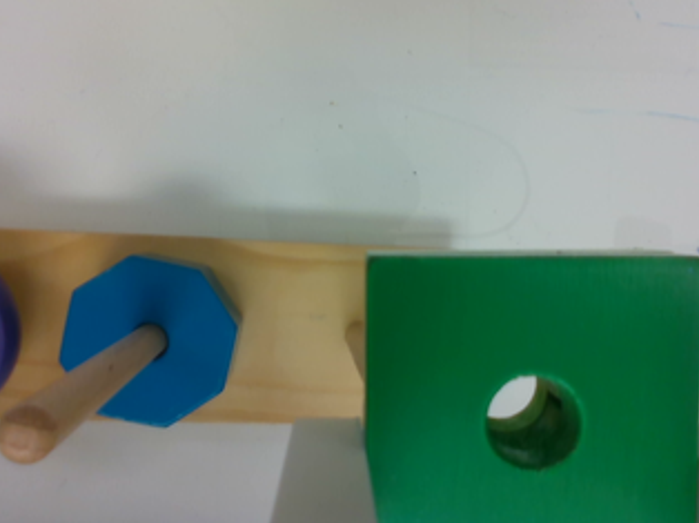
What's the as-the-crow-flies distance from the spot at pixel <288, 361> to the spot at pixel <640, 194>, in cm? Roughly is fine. 20 cm
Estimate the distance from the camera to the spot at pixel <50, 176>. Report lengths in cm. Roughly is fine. 33 cm
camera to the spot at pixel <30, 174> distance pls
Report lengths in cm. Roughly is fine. 33 cm
